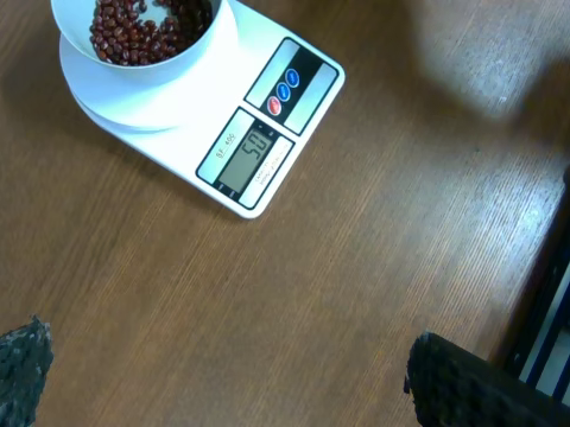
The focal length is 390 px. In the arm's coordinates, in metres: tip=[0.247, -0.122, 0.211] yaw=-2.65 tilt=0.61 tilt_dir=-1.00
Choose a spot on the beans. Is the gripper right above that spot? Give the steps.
Beans: pixel (134, 30)
Going straight down, the gripper lands at: (248, 298)
Offset right in the picture ≈ -0.088 m
Offset up in the picture ≈ 0.205 m
Picture right, in the arm's axes = (cos(yaw), sin(yaw)) = (cos(-2.65), sin(-2.65)) = (-0.882, -0.472)
Picture up, in the arm's axes = (-sin(yaw), cos(yaw)) = (0.472, -0.882)
Move = offset right * picture right + offset up * picture up = -0.088 * (-0.882, -0.472) + 0.205 * (0.472, -0.882) = (0.174, -0.139) m
New position = tip + move = (0.247, -0.122) + (0.174, -0.139) = (0.421, -0.261) m
Length of the move = sqrt(0.174^2 + (-0.139)^2) = 0.223 m
Lined up (within 0.02 m)? 0.223 >= 0.02, so no
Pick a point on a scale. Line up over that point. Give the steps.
Scale: pixel (259, 147)
Going straight down, the gripper lands at: (248, 298)
Offset right in the picture ≈ 0.009 m
Offset up in the picture ≈ 0.121 m
Picture right, in the arm's axes = (cos(yaw), sin(yaw)) = (cos(-2.65), sin(-2.65)) = (-0.882, -0.472)
Picture up, in the arm's axes = (-sin(yaw), cos(yaw)) = (0.472, -0.882)
Move = offset right * picture right + offset up * picture up = 0.009 * (-0.882, -0.472) + 0.121 * (0.472, -0.882) = (0.049, -0.111) m
New position = tip + move = (0.247, -0.122) + (0.049, -0.111) = (0.296, -0.233) m
Length of the move = sqrt(0.049^2 + (-0.111)^2) = 0.121 m
Lined up before moving (within 0.02 m)? 0.121 >= 0.02, so no
